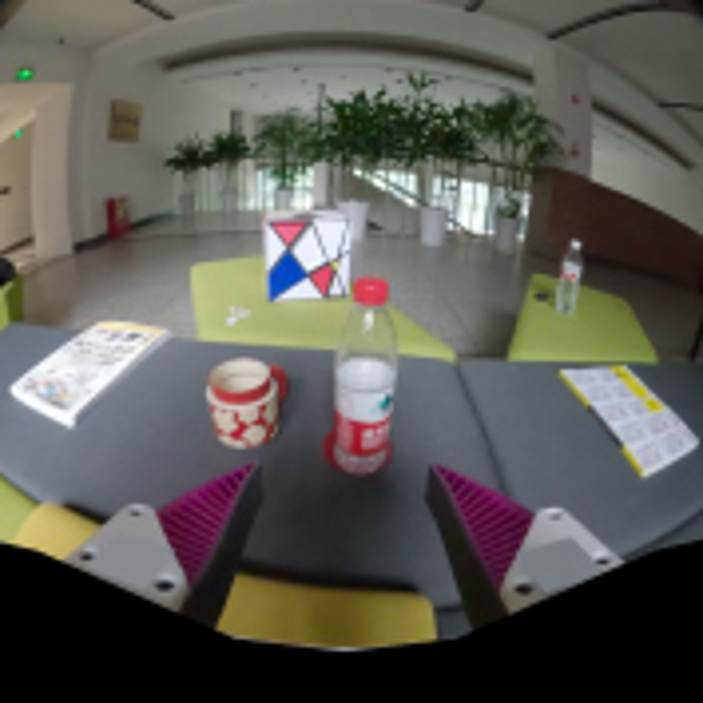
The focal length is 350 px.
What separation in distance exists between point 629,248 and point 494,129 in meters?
3.01

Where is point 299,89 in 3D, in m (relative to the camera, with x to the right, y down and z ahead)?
(-1.102, -5.656, 5.874)

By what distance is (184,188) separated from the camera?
5528 mm

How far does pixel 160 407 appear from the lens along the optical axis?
1.577 ft

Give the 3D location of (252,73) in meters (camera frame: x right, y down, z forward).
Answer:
(-1.903, -5.329, 4.849)

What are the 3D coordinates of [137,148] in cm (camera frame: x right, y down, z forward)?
(-345.4, -321.9, 404.5)

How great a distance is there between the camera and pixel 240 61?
4.09 m

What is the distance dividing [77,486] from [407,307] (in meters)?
1.88

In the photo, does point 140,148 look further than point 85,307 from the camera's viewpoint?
Yes

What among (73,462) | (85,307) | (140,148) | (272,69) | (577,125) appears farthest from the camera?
(272,69)

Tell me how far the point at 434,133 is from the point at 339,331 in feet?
10.91

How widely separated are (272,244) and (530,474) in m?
0.72

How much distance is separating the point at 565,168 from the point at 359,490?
4.61 meters

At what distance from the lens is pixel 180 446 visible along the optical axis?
0.41 meters

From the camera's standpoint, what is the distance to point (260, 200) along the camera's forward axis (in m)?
6.28

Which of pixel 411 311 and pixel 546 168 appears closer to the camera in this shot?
pixel 411 311

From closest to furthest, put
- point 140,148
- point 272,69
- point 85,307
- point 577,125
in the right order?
point 85,307 < point 577,125 < point 140,148 < point 272,69

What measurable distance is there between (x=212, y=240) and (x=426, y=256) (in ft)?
7.88

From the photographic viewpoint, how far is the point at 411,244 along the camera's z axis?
12.139ft

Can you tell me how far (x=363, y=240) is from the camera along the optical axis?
3717mm

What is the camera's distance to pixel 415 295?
2.19m

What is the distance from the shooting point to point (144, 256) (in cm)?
303.2
